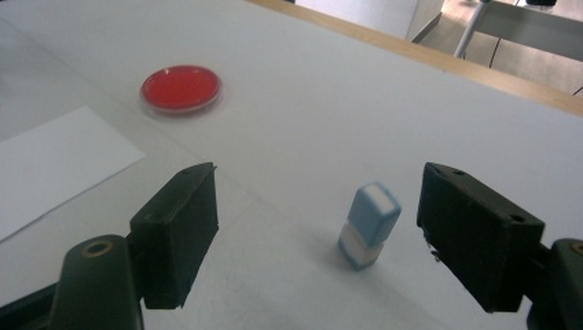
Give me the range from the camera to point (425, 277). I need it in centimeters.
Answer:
19 centimeters
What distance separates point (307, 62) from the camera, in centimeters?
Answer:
37 centimeters
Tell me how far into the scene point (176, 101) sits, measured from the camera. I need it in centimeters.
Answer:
28 centimeters
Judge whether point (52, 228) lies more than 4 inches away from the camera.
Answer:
yes
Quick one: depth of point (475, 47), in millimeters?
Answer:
1766 millimeters
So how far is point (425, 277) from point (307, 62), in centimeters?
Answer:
28 centimeters
